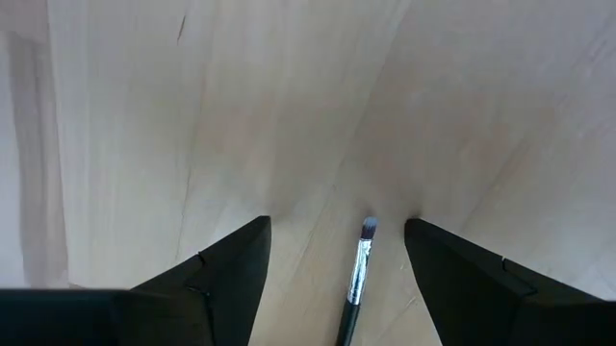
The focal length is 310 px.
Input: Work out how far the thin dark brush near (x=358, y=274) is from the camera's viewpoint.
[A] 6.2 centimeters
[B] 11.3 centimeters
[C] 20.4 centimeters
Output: B
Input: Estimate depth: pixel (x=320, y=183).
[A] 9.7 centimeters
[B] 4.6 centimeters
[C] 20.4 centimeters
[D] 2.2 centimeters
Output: A
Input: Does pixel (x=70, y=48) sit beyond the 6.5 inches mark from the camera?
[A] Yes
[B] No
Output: B
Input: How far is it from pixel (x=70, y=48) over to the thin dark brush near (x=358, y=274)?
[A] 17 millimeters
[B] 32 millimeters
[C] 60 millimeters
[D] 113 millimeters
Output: D
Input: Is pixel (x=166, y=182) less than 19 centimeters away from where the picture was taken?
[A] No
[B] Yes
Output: B
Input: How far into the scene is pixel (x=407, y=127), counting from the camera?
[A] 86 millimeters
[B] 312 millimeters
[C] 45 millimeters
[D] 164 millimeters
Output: A
